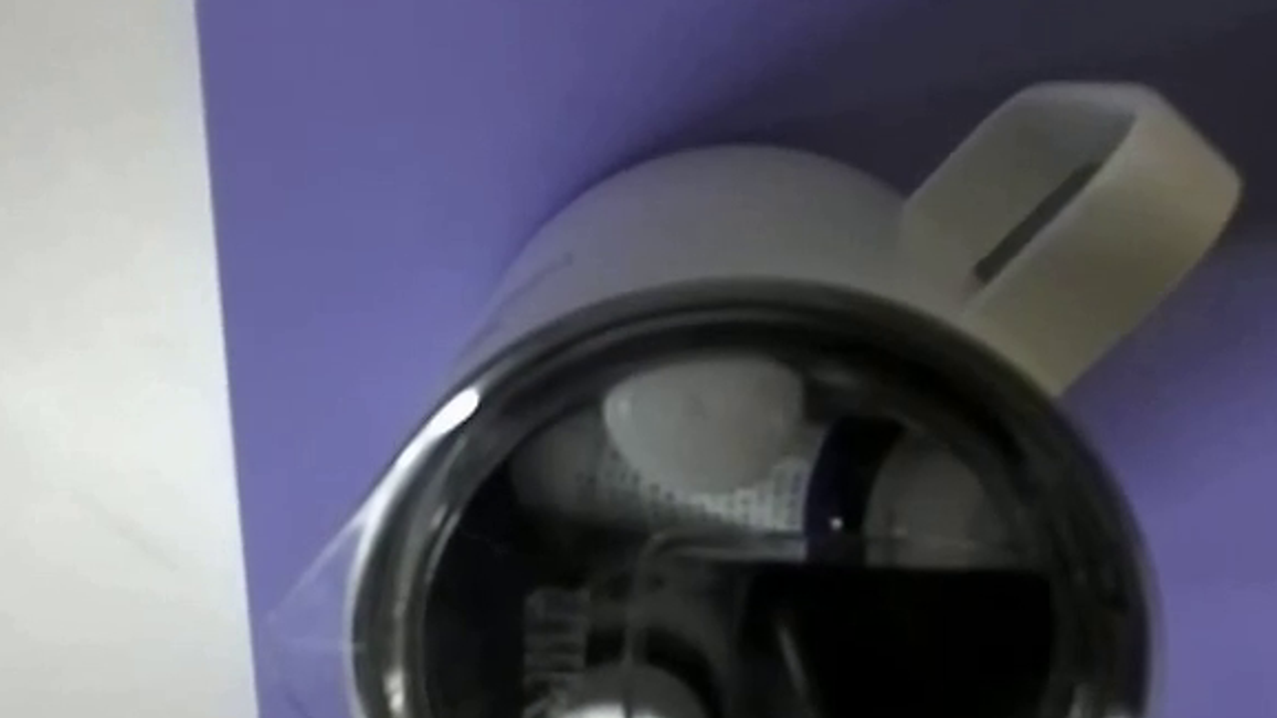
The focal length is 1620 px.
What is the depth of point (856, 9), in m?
0.237
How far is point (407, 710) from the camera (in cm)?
17.4
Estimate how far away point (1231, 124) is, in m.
0.238
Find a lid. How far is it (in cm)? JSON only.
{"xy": [725, 429], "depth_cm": 16.9}
